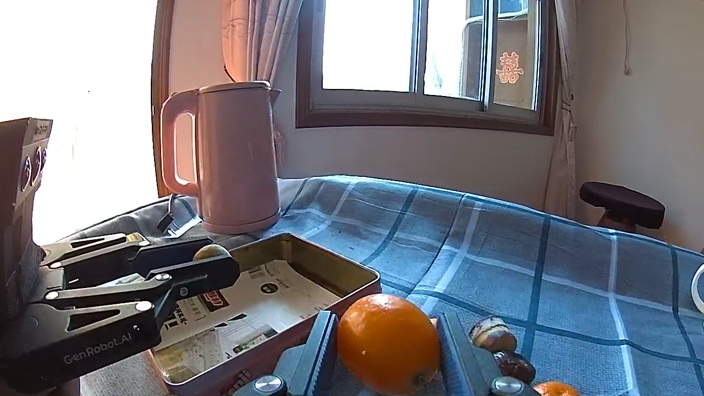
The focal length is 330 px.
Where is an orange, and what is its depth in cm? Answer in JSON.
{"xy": [388, 344], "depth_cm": 10.2}
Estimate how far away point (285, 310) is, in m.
0.31
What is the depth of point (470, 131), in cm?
170.7
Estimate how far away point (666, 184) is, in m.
1.69
